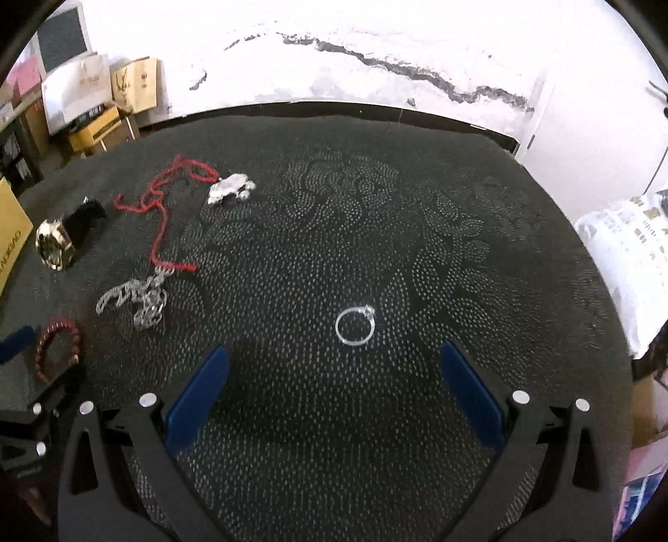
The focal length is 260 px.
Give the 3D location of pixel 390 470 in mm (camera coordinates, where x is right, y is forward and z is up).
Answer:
(24, 85, -86)

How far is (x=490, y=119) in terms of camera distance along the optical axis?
1146 mm

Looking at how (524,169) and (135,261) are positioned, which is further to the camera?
(524,169)

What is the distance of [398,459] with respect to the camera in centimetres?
8.8

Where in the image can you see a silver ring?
(355,327)

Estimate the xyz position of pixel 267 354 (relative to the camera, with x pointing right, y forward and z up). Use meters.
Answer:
(-0.032, 0.114, -0.039)

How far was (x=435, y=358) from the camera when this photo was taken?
11.6cm

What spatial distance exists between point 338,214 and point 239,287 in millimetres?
80

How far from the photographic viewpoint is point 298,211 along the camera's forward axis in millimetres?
168

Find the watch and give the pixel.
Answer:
[56, 246]

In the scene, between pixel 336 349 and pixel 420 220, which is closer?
pixel 336 349

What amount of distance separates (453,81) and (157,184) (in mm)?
1518

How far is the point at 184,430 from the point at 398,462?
0.287 feet

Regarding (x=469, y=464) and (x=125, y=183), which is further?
(x=125, y=183)

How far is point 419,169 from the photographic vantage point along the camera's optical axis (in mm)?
208

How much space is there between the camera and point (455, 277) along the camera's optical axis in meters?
0.144

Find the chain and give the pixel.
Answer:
(134,298)

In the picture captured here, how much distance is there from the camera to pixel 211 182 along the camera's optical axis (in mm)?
187

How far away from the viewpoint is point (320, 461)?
0.287ft

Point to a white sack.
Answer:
(626, 259)

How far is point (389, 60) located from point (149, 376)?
1496mm
